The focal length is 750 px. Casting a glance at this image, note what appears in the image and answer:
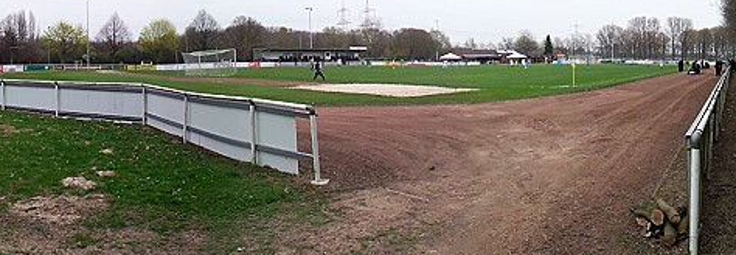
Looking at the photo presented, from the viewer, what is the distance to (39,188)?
9.78m

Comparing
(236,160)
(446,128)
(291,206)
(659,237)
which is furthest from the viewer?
(446,128)

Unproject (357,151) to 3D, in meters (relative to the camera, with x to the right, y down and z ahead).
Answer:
(-0.19, 0.44, 13.63)

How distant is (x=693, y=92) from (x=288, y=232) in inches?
1276

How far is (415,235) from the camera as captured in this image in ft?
26.8

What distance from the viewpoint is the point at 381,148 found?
14.1 metres

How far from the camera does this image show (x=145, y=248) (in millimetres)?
7760

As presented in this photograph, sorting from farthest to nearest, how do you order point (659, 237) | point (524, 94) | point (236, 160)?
1. point (524, 94)
2. point (236, 160)
3. point (659, 237)

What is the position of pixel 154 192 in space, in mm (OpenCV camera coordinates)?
(-2857, 862, 9929)

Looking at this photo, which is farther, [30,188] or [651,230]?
[30,188]

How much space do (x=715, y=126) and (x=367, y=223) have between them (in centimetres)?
751

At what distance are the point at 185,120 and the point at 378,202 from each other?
224 inches

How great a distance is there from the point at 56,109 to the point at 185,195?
11.0 metres

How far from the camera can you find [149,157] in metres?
12.4

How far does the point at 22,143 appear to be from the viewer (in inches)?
527

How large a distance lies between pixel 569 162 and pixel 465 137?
365 cm

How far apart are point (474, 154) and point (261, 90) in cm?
2437

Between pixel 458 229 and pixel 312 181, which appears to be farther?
pixel 312 181

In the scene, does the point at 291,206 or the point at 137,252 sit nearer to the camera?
the point at 137,252

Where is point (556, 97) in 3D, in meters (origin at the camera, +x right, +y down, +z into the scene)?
(7.68, -1.24, 30.54)

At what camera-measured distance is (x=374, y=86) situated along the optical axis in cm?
4149

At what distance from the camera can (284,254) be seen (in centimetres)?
764

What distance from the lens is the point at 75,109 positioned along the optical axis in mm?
18751
